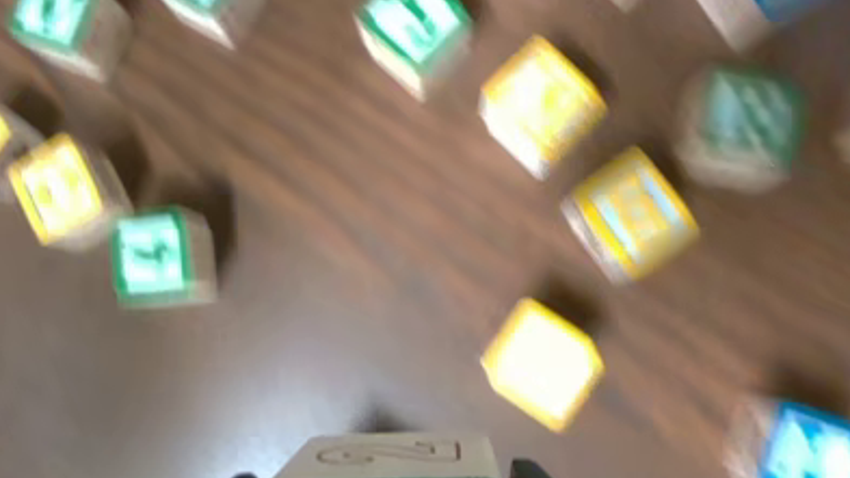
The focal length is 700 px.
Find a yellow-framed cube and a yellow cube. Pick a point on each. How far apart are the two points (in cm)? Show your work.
Yellow-framed cube: pixel (628, 215), depth ≈ 24.5 cm
Yellow cube: pixel (541, 362), depth ≈ 24.5 cm
Offset across the image ≈ 6.0 cm
Depth offset = 24.5 − 24.5 = 0.0 cm
Total distance = √(offset across the image² + depth offset²) = √(6.0² + 0.0²) = 6.0 cm
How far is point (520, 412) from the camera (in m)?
0.274
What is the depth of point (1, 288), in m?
0.302
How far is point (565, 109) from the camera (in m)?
0.250
